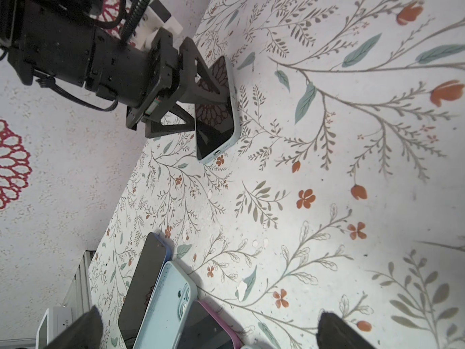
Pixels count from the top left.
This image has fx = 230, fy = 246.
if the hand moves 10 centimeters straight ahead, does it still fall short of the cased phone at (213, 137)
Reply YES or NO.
YES
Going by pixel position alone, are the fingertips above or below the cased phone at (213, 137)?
below
